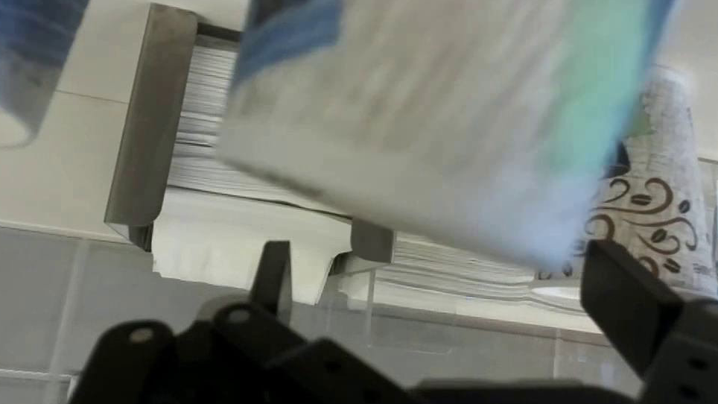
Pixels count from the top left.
Question: How far off is the spot at pixel (212, 341) from whoever took this picture?
A) 11.2 centimetres
B) 105.5 centimetres
C) 50.0 centimetres
D) 23.7 centimetres
Answer: A)

Question: At what distance from the camera does the spot at pixel (138, 208) appear?
A) 42.8 centimetres
B) 24.3 centimetres
Answer: B)

Question: Distance, the spot at pixel (450, 253) to the spot at pixel (401, 300)?
A) 3.0 centimetres
B) 4.6 centimetres
Answer: B)

Question: Please compare the spot at pixel (178, 69) and the spot at pixel (450, 253) and say which is nearer to the camera.
A) the spot at pixel (450, 253)
B) the spot at pixel (178, 69)
Answer: B)

Question: Between the spot at pixel (700, 199) and the spot at pixel (708, 101), which is at greater depth?
A) the spot at pixel (700, 199)
B) the spot at pixel (708, 101)
Answer: B)

Question: Estimate how far the spot at pixel (212, 341) lies from the spot at pixel (178, 69) in the physical scene.
A) 40.5 centimetres
B) 18.8 centimetres
C) 8.7 centimetres
Answer: B)

Question: depth from camera for the spot at pixel (401, 300)
A) 54.7 centimetres
B) 36.2 centimetres
C) 23.9 centimetres
Answer: B)

